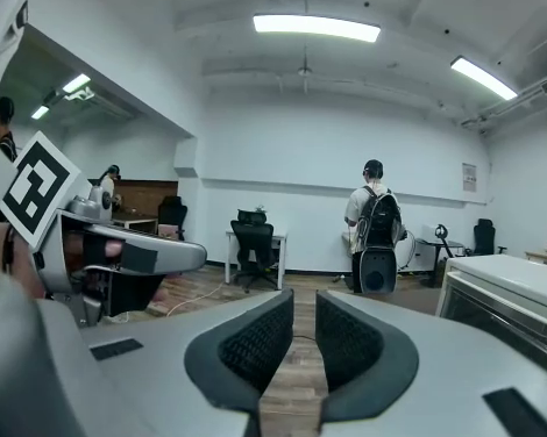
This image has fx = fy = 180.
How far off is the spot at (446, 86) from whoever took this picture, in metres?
1.535 m.
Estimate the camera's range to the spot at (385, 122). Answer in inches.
90.3 in.
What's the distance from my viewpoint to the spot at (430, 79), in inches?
62.1 in.
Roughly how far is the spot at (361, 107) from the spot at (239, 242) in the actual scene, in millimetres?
2794 mm.
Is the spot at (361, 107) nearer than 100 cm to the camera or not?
No.
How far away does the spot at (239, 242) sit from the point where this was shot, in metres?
2.117 m.
